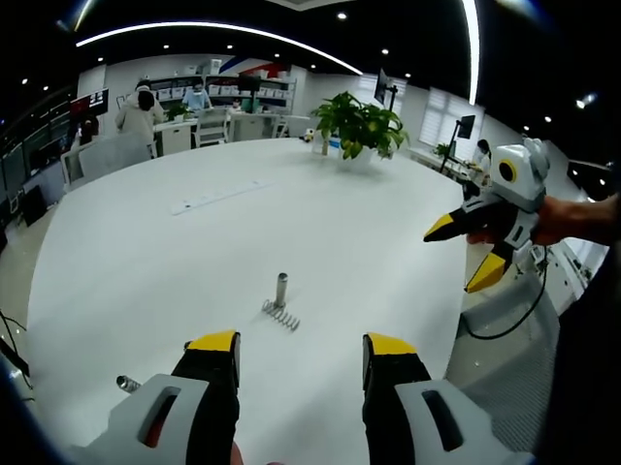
- How far is it from the point at x=258, y=263 over to the point at x=270, y=253 in inches?
- 1.2 inches
- Of the two, the point at x=270, y=253 and the point at x=297, y=85, which one is farther back?
- the point at x=297, y=85
- Which would the camera see as farther away: the point at x=289, y=301 or the point at x=258, y=263?
- the point at x=258, y=263
- What is the distance between the camera and the point at x=245, y=179 in inches?
- 22.9 inches
- Any idea how far the point at x=289, y=301 is from the point at x=321, y=207 in inches?
- 11.4 inches
- Looking at this photo, is the point at x=321, y=207 farther from the camera than the point at x=380, y=356? Write 1 for yes and 0 for no.
- 1
